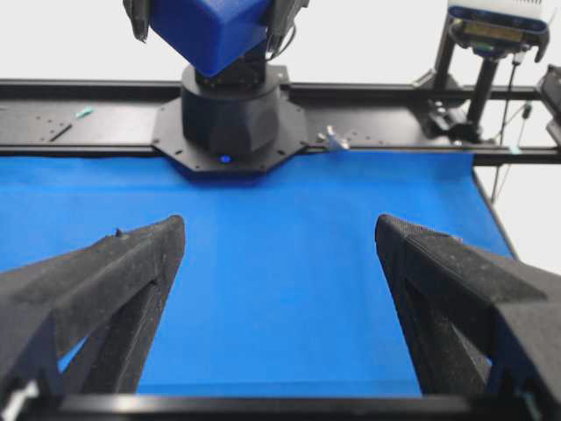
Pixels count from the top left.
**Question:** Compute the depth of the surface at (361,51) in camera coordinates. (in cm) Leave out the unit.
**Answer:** 101.8

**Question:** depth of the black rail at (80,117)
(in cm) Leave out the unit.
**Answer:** 78.4

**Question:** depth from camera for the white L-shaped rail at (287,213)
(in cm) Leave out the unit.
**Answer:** no white L-shaped rail in view

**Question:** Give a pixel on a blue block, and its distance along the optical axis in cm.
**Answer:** (210,32), 41.9 cm

